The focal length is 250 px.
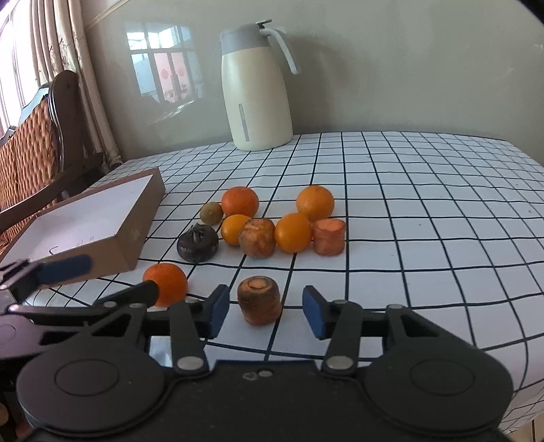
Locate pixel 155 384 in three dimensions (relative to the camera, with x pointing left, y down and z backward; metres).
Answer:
(0.025, 0.034, -0.046)

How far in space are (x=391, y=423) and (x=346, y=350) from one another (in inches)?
1.08

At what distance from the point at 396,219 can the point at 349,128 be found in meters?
0.393

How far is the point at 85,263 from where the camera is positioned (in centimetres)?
23.5

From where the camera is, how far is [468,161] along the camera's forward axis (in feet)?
1.073

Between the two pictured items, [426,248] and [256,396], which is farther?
[426,248]

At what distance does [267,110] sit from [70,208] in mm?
443

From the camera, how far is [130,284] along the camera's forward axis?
232 millimetres

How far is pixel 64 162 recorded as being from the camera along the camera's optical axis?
590 millimetres

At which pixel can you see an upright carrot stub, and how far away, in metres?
[259,301], 0.162 metres

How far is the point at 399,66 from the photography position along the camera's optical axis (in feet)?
1.410

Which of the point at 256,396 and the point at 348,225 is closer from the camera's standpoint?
the point at 256,396

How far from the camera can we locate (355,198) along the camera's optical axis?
291 millimetres

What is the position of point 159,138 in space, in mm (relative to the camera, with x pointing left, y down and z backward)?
(326, -284, -699)

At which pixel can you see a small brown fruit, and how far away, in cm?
(211, 213), 28.5 cm

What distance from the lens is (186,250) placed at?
9.19 inches

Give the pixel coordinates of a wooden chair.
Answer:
(34, 146)

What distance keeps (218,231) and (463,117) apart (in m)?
0.625

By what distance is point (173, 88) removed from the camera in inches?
23.53

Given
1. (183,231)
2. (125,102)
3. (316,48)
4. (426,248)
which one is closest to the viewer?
(426,248)
